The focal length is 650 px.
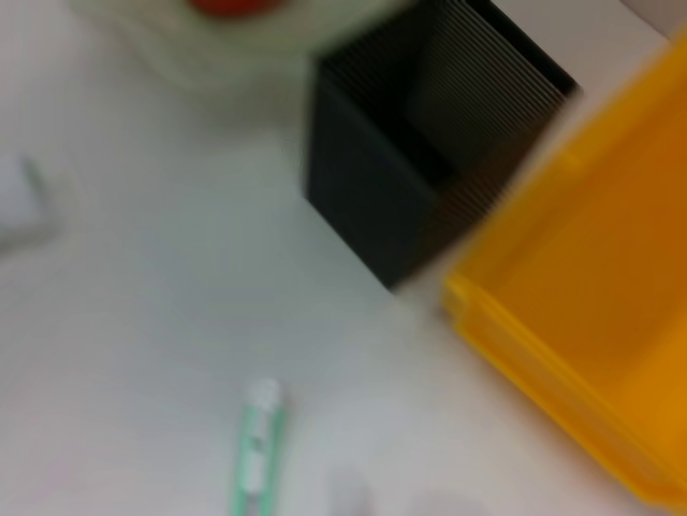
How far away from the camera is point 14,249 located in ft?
1.03

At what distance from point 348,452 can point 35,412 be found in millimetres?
137

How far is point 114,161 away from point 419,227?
0.577 feet

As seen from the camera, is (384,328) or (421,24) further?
(384,328)

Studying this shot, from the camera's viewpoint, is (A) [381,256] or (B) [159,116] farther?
(B) [159,116]

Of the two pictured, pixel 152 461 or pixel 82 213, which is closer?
pixel 152 461

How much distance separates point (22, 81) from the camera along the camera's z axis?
348 millimetres

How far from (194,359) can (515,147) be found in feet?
0.56

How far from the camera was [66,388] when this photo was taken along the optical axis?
29.1 cm

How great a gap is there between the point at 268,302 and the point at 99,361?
0.263ft

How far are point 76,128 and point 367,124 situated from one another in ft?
0.60

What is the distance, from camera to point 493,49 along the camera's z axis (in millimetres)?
261

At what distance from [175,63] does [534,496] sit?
285 millimetres

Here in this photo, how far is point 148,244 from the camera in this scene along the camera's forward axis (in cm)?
32.0

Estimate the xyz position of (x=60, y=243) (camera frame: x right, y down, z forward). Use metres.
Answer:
(-0.140, -0.008, 0.316)

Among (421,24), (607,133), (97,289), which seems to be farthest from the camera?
(97,289)

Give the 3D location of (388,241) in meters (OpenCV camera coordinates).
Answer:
(0.016, -0.008, 0.281)

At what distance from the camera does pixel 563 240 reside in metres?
0.34

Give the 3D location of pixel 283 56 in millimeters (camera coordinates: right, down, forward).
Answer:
(-37, -113, 365)

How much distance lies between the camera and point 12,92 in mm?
345

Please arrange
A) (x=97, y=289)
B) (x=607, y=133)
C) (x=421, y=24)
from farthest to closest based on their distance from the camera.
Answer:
(x=97, y=289)
(x=421, y=24)
(x=607, y=133)

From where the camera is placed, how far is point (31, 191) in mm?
325

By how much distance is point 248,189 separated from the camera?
33.5cm
